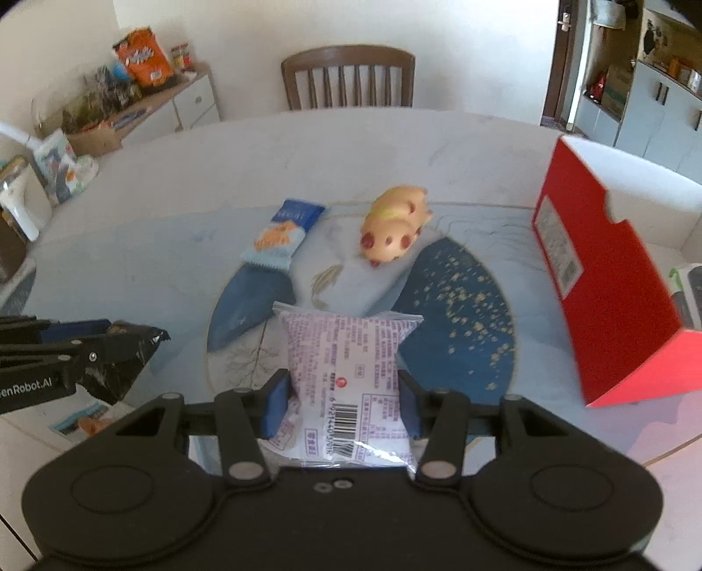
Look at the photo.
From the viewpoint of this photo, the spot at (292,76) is 92.9 cm away.
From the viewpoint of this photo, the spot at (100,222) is 38.7 cm away.
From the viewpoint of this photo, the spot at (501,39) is 78.3 cm away.
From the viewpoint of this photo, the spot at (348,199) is 34.6 cm away.
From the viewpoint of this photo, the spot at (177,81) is 81.2 cm away.
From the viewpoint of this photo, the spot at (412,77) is 89.9 cm away.
